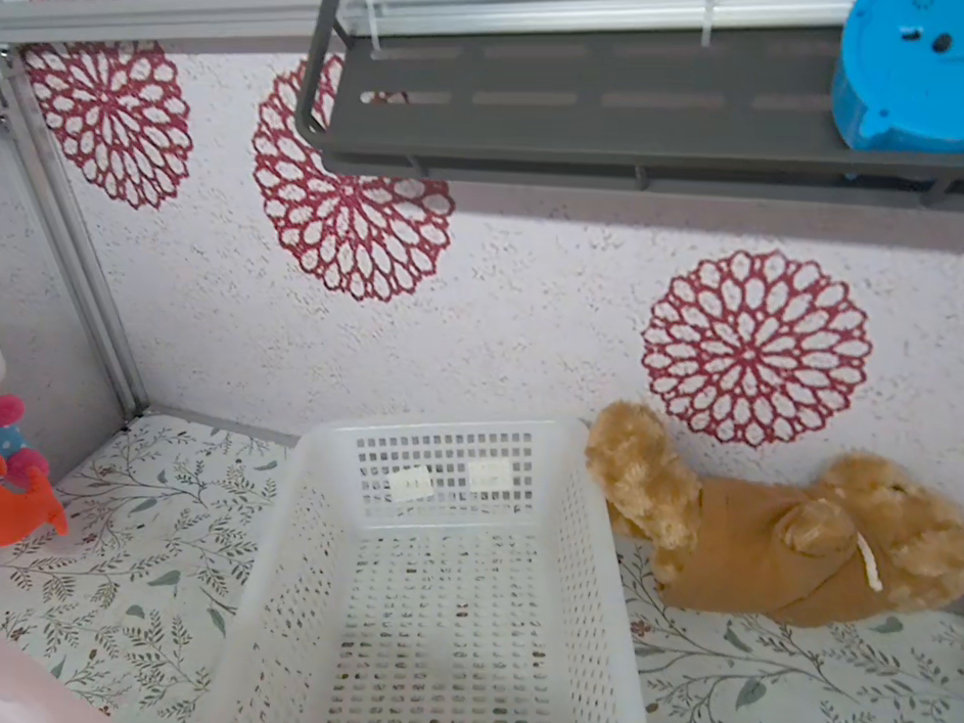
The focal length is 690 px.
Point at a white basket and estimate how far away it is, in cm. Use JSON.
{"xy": [434, 622], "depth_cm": 59.2}
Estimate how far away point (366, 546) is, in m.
0.665
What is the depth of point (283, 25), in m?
0.540
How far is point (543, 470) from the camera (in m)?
0.646
